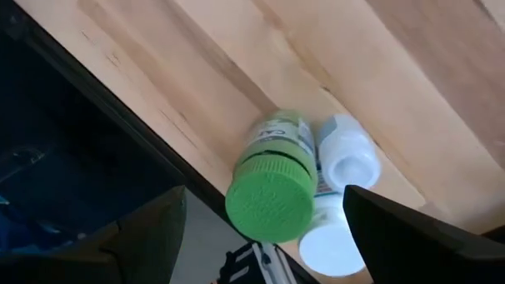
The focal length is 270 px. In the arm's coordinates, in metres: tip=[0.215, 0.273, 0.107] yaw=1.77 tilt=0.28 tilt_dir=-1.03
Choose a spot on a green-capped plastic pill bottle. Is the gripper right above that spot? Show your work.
Green-capped plastic pill bottle: at (273, 185)
Where the gripper would land: (278, 170)
Error right in the image: about -0.001 m
Error up in the image: about -0.006 m
Image right, in the arm's axes = (cos(yaw), sin(yaw)) = (cos(1.77), sin(1.77)) = (-0.198, 0.980)
Image up, in the arm's axes = (-sin(yaw), cos(yaw)) = (-0.980, -0.198)
Move = error right * image right + error up * image up = -0.001 * (-0.198, 0.980) + (-0.006) * (-0.980, -0.198) = (0.006, 0.000) m
Target = tip + move = (0.215, 0.273) + (0.006, 0.000) = (0.221, 0.273) m
Length of the move = sqrt(0.006^2 + 0.000^2) = 0.006 m
Lined up (within 0.02 m)? 0.006 < 0.02, so yes
